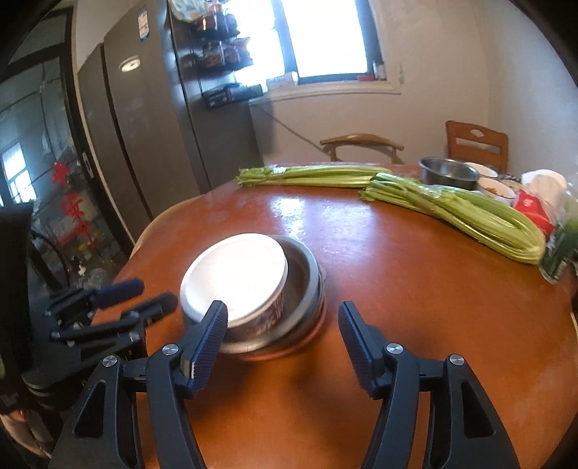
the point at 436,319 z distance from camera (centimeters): 20.7
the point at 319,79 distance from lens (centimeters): 106.0
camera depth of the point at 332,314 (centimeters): 24.7
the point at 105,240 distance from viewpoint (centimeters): 137.5
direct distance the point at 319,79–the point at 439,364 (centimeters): 146.2
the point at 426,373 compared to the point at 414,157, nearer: point at 426,373
